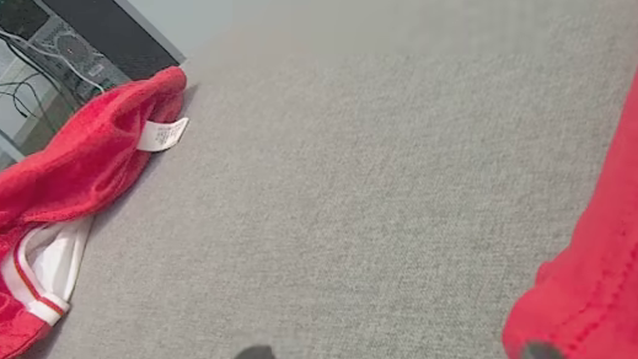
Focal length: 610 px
**Question:** Quick one: depth of the point at (419,81)?
Options: 52.3cm | 25.1cm | 12.0cm
**Answer:** 25.1cm

**Question:** Quick one: depth of the point at (73,49)?
Options: 340.1cm | 659.2cm | 90.5cm | 175.5cm
**Answer:** 175.5cm

**Question:** Quick one: depth of the point at (401,10)?
Options: 31.3cm | 16.9cm
**Answer:** 31.3cm

**Question:** Quick one: depth of the point at (573,290)?
Options: 61.0cm | 19.6cm | 34.6cm | 11.1cm
**Answer:** 11.1cm

**Question:** Quick one: depth of the point at (314,304)?
Options: 34.8cm | 20.5cm
**Answer:** 20.5cm

**Question:** Quick one: depth of the point at (153,129)?
Options: 42.5cm | 77.9cm
**Answer:** 42.5cm

**Question:** Checking: how far is the point at (573,290) from the point at (401,10)?
Options: 22.5cm | 37.1cm
**Answer:** 22.5cm

**Question:** Guess how far the point at (224,261) is from the lens.
Options: 110.3cm | 13.0cm | 54.1cm | 26.5cm
**Answer:** 26.5cm

